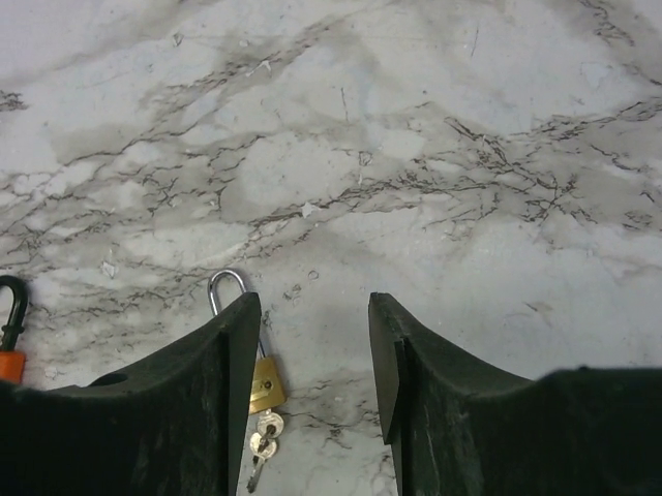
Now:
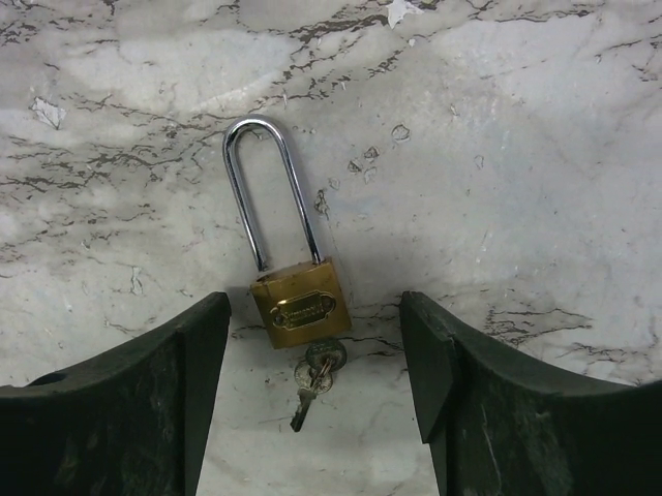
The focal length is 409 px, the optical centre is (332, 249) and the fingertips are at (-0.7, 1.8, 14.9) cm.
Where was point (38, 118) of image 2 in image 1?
[102, 272]
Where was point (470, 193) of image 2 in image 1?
[358, 310]
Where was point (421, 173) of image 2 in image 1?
[327, 299]
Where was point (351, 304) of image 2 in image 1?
[287, 388]
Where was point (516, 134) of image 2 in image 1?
[383, 273]
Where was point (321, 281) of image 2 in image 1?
[263, 369]
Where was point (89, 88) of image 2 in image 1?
[134, 255]
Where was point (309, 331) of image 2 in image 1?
[256, 404]
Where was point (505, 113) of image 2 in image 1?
[374, 261]
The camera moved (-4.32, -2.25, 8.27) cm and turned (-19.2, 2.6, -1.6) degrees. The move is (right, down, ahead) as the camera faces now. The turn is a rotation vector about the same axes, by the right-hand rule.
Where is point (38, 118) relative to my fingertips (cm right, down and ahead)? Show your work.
In image 1: (102, 272)
Lens distortion: small
Without the rotation = (102, 272) rotated by (19.2, -2.6, 1.6) degrees = (68, 123)
Parallax in x = 68 - 38 = 30 px
Pixels from centre = 68 - 332 = -264 px
Depth = (focal length * move right - pixels from centre * move ahead) / parallax = (409 * (-4.32) - (-264) * 8.27) / 30 = (-1766.88 - (-2183.28)) / 30 = 416.4 / 30 = 13.9 cm
Right of the camera: about -10.1 cm
Down from the camera: about -4.6 cm
Offset = (right, down, depth) - fingertips = (-10.1, -4.6, 13.9) - (-0.7, 1.8, 14.9) = (-9.4, -6.4, -1.0) cm
Would closing now pinch that exact spot? no
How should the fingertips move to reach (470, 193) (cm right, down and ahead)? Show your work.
In image 1: (358, 310)
Lens distortion: small
Without the rotation = (358, 310) rotated by (19.2, -2.6, 1.6) degrees = (340, 172)
Parallax in x = 340 - 470 = -130 px
Pixels from centre = 340 - 332 = 8 px
Depth = (focal length * move right - pixels from centre * move ahead) / parallax = (409 * (-4.32) - 8 * 8.27) / (-130) = (-1766.88 - 66.16) / (-130) = -1833.04 / (-130) = 14.1 cm
Right of the camera = (x - centre x) * depth / focal length = (470 - 332) * 14.1 / 409 = 4.8 cm
Down from the camera = (y - centre y) * depth / focal length = (193 - 249) * 14.1 / 409 = -1.9 cm
Offset = (right, down, depth) - fingertips = (4.8, -1.9, 14.1) - (-0.7, 1.8, 14.9) = (5.5, -3.7, -0.8) cm
Would closing now pinch that exact spot? no
